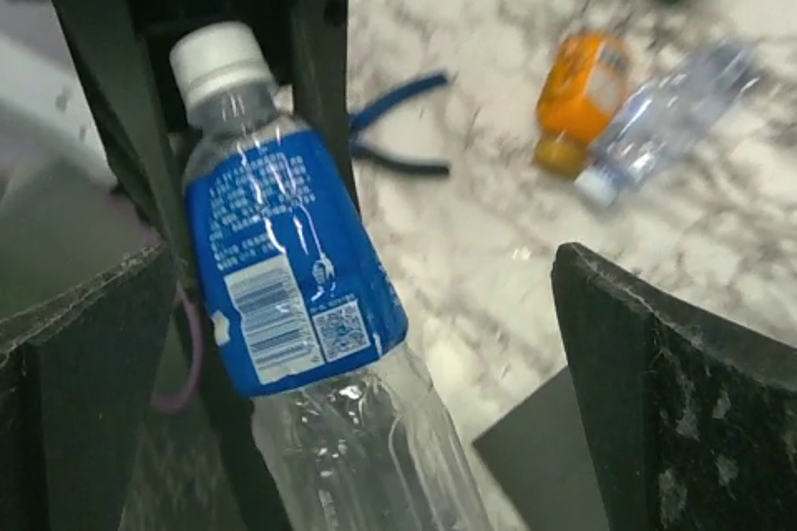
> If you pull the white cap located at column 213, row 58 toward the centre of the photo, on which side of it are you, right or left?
Right.
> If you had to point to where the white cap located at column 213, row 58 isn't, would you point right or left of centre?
Right.
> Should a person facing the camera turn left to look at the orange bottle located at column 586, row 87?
Yes.
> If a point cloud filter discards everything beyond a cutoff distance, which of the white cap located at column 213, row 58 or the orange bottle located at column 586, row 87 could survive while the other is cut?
The white cap.
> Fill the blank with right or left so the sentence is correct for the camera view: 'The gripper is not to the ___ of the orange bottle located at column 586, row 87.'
Right.
